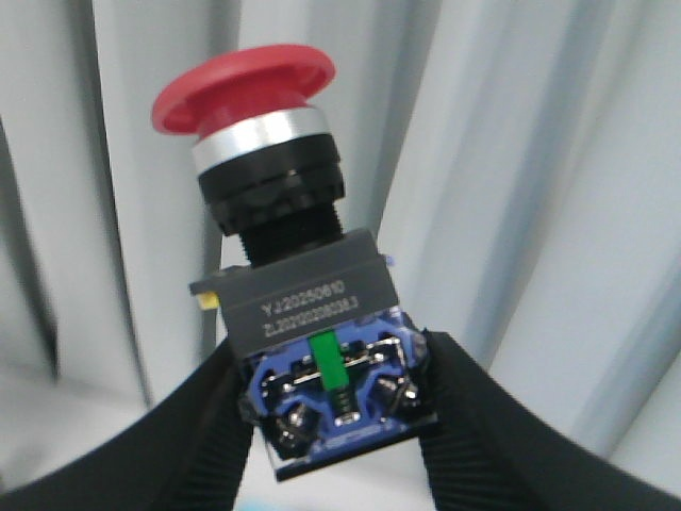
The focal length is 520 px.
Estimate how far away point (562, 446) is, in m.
0.071
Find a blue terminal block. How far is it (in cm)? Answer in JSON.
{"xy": [338, 393], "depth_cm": 9.5}
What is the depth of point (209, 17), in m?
0.354
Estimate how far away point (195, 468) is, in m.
0.066
